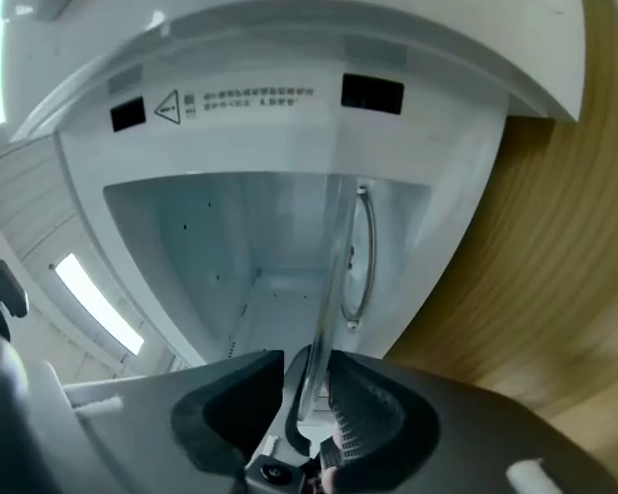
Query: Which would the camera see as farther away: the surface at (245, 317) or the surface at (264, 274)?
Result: the surface at (264, 274)
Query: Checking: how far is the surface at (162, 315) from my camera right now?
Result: about 13 cm
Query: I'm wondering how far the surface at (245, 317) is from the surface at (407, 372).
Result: about 32 cm
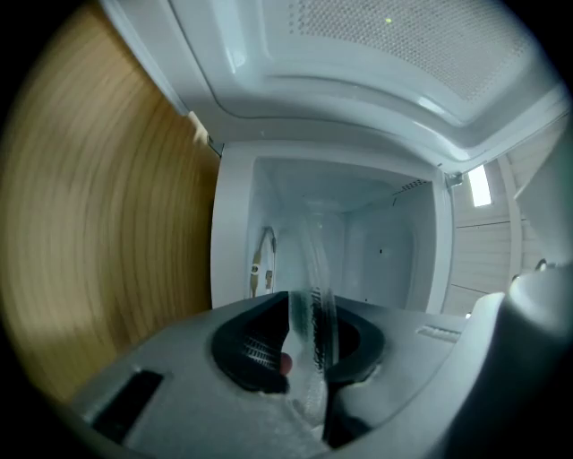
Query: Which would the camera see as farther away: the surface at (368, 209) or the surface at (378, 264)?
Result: the surface at (368, 209)
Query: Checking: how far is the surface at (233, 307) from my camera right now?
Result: about 7 cm
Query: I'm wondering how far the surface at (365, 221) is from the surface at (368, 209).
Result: about 3 cm
